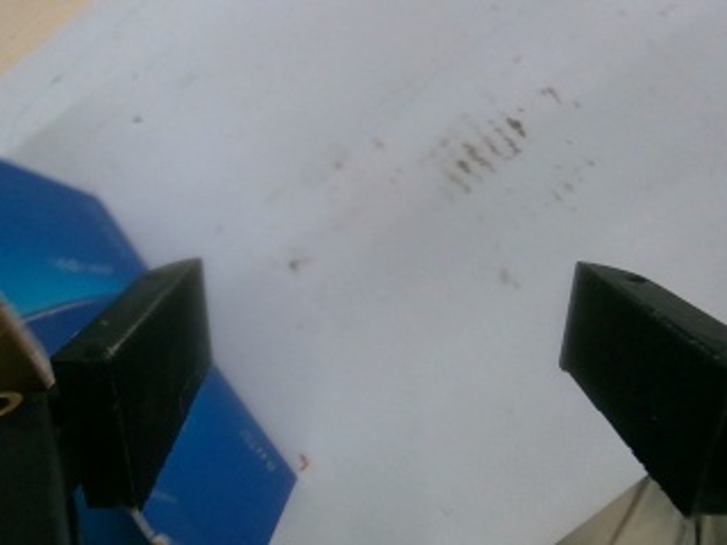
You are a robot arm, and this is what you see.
Could you check if pixel 532,432 is closer to the camera than 20 centimetres?
1. Yes 2. No
2. No

So how far is the blue box seen at 60,273 from pixel 296,264?
1. 15 centimetres 2. 31 centimetres 3. 63 centimetres
1. 15 centimetres

Tell me: pixel 382,169 or the blue box seen at 60,273, which is nearer the camera?
1. pixel 382,169 2. the blue box seen at 60,273
2. the blue box seen at 60,273

Calculate the distance from pixel 382,169 to pixel 12,212.
1. 5 centimetres 2. 3 centimetres 3. 22 centimetres 4. 11 centimetres
3. 22 centimetres

Need to know the nearer one: pixel 296,264 or pixel 12,212.
1. pixel 12,212 2. pixel 296,264
1. pixel 12,212

Measure the straight-line distance from pixel 532,432 to pixel 407,51.
1. 39 centimetres 2. 27 centimetres 3. 19 centimetres
2. 27 centimetres

